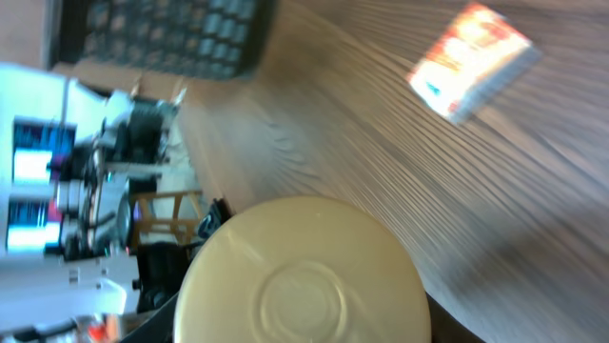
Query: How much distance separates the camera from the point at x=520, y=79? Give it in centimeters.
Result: 22.7
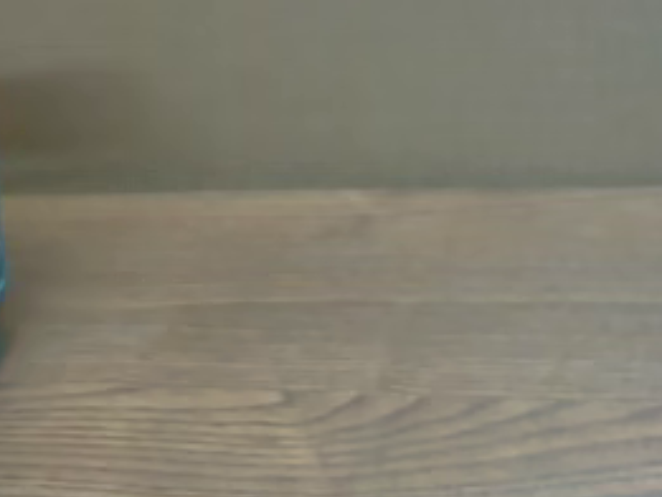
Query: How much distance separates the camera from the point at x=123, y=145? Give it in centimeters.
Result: 67.8
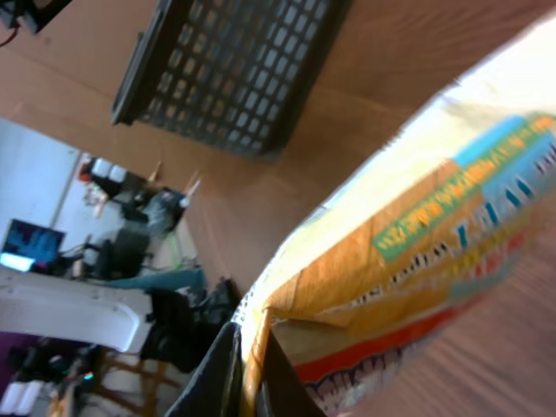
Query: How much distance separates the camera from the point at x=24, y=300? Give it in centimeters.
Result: 37.9
